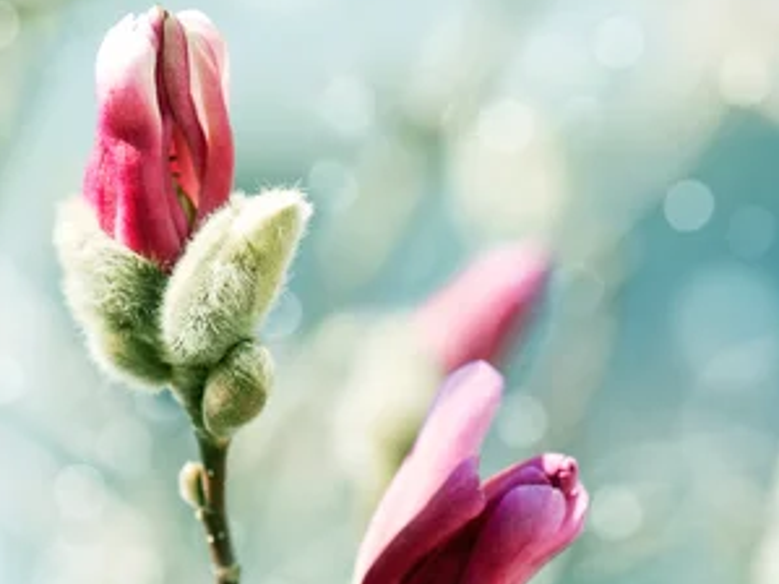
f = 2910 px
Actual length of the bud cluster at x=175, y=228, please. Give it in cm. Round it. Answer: roughly 5cm
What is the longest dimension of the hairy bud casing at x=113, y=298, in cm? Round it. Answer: roughly 2cm
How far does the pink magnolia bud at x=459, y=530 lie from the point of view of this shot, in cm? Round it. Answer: roughly 34cm
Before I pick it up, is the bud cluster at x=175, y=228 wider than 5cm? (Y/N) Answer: N
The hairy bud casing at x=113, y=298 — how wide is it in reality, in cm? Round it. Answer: roughly 1cm
